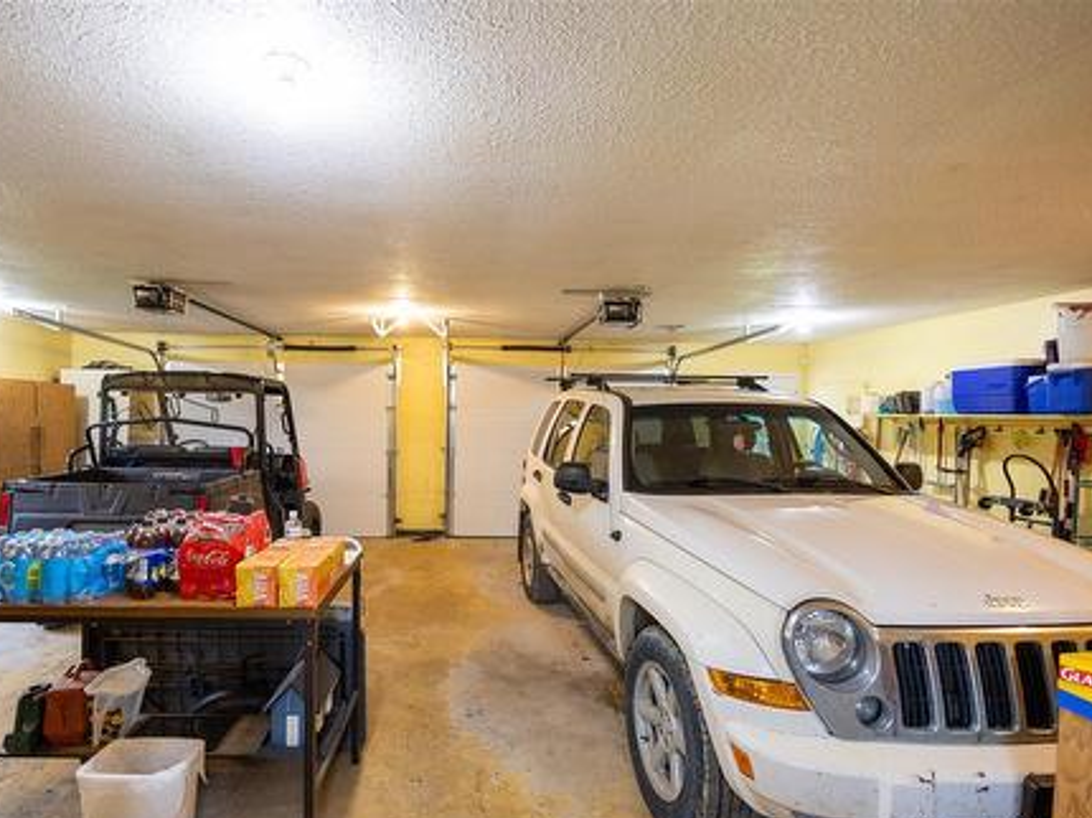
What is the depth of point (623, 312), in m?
4.846
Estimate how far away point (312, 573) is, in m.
1.879
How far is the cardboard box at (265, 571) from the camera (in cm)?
185.4
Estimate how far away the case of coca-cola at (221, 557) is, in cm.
191.3
